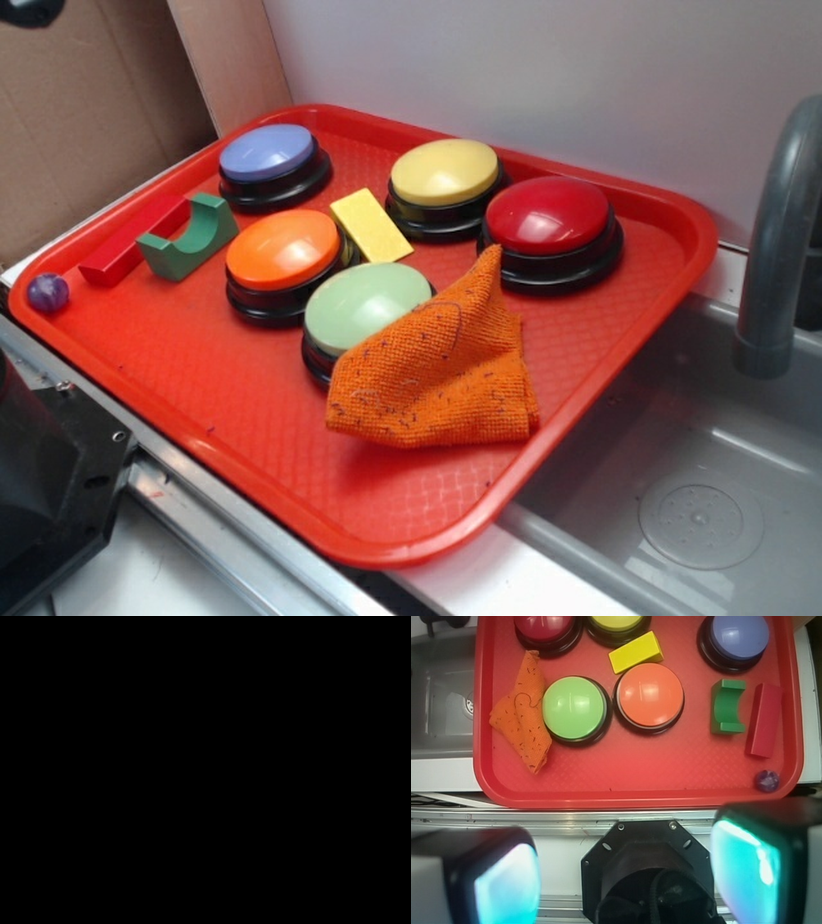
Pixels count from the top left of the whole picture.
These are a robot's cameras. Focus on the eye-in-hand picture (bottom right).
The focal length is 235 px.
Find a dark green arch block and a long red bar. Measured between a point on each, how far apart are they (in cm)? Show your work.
Dark green arch block: at (728, 707), depth: about 28.2 cm
Long red bar: at (764, 719), depth: about 28.0 cm
Offset in the image plane: about 4.8 cm
Depth offset = 28.2 - 28.0 = 0.2 cm
Distance = sqrt(offset in the image plane^2 + depth offset^2) = sqrt(4.8^2 + 0.2^2) = 4.8 cm
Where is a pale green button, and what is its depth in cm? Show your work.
Location: (574, 709)
Opposite edges: (574, 676), (574, 744)
Size in pixels = 744 - 676 = 68 px
Actual size: about 7.6 cm
Depth = focal length * actual size / size in pixels = 235 * 7.6 / 68 = 26.3 cm
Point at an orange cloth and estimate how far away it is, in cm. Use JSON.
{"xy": [524, 722], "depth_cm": 25.2}
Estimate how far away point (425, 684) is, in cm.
29.3
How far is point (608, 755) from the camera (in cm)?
29.1
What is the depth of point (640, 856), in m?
0.228
